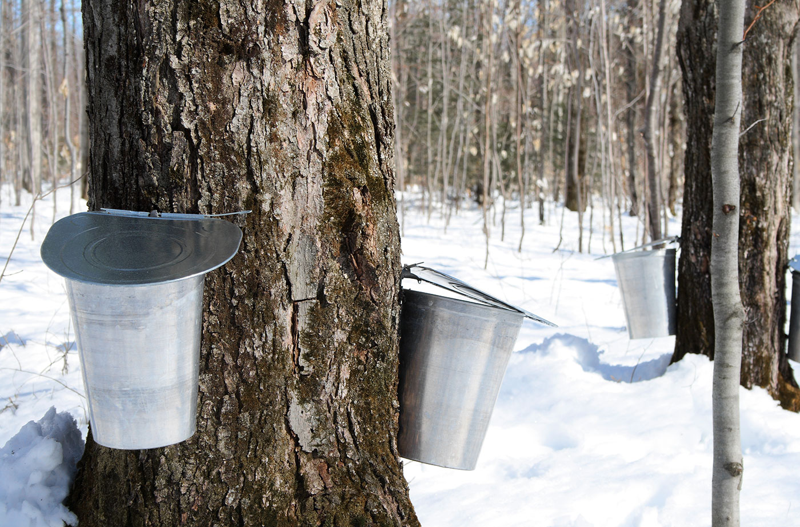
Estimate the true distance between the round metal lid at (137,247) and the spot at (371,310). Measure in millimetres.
around 411 mm
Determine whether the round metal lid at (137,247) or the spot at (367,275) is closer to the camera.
the round metal lid at (137,247)
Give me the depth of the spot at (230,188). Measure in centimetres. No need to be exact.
around 125 cm
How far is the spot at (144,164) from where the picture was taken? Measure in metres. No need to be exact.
around 1.26 m
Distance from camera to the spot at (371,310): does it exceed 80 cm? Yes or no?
yes
